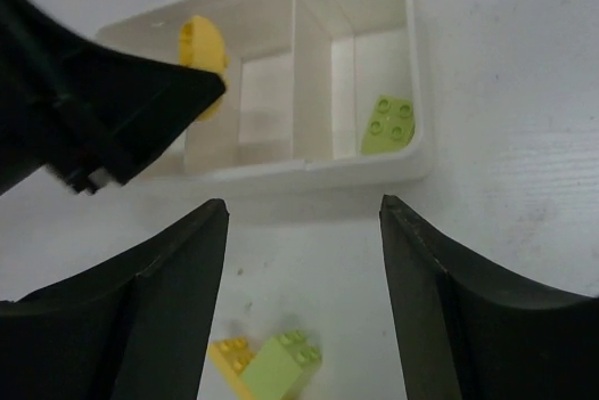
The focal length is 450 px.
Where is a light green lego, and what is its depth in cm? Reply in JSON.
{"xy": [285, 365], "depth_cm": 28.8}
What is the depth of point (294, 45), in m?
0.307
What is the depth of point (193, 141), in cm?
32.6
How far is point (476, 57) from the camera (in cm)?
31.6
